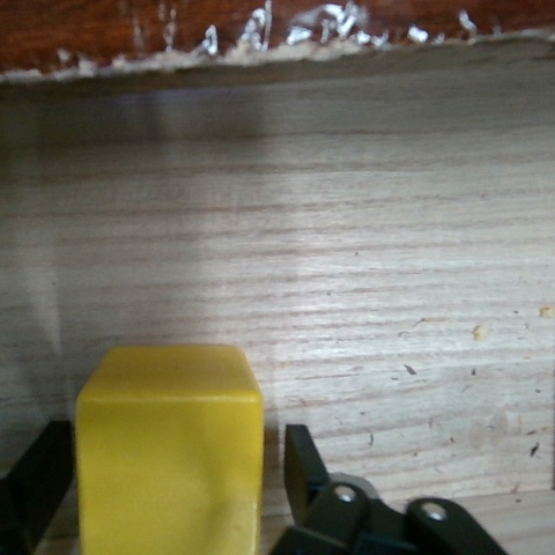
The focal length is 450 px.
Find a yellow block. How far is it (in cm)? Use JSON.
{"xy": [168, 428], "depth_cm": 11.4}
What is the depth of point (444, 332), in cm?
16.7
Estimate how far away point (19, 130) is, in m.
0.150
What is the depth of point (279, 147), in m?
0.155
